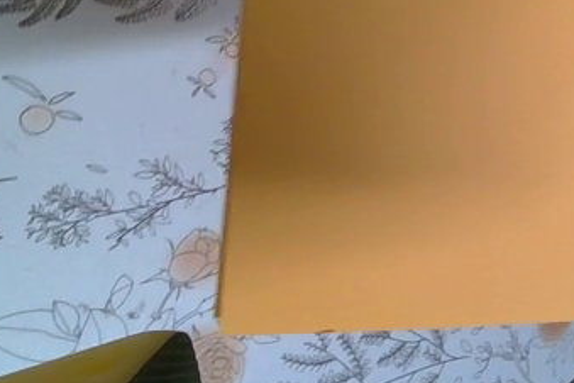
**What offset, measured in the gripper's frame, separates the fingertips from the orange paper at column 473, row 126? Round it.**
right by 1 cm, then up by 2 cm, then forward by 4 cm

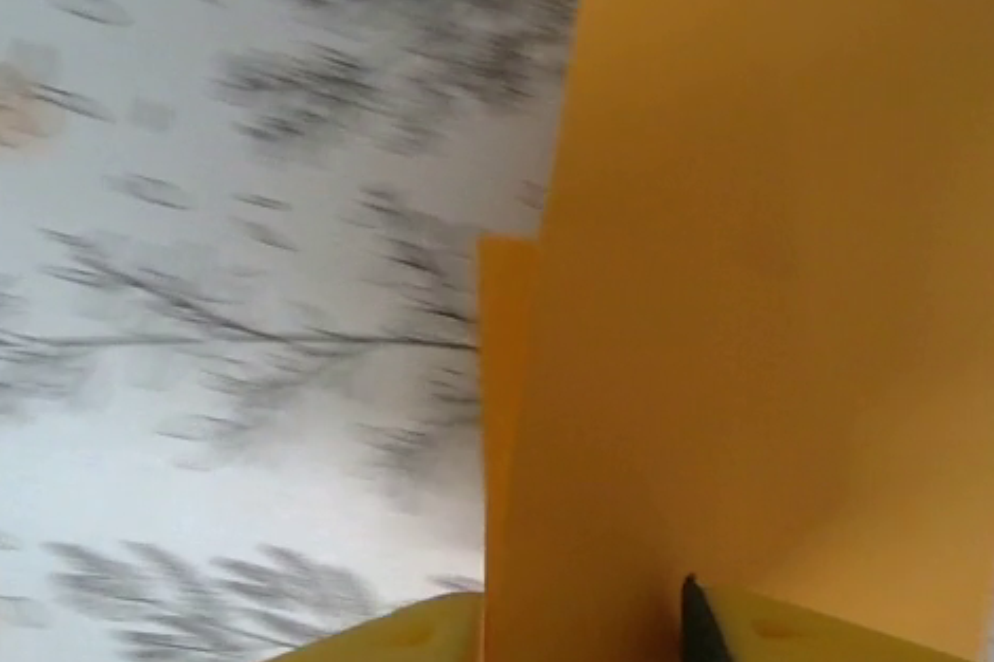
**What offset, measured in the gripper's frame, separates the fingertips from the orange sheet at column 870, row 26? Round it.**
right by 4 cm, then up by 6 cm, then forward by 5 cm

